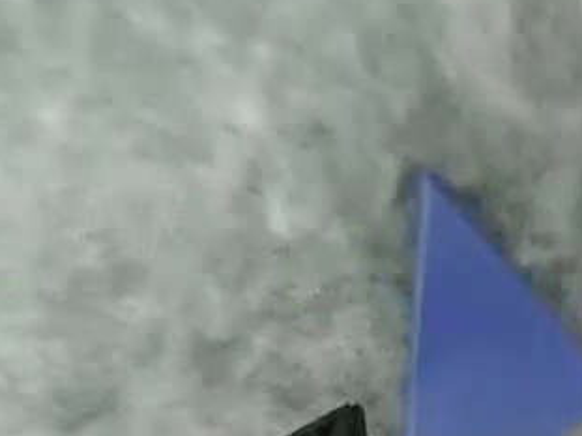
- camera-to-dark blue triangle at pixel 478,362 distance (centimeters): 13.6
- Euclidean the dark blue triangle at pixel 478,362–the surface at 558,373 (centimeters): 1.4
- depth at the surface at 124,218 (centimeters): 14.9
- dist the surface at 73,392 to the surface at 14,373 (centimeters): 1.1
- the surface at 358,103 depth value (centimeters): 14.0
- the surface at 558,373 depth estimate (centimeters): 13.5
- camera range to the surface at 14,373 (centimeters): 15.6
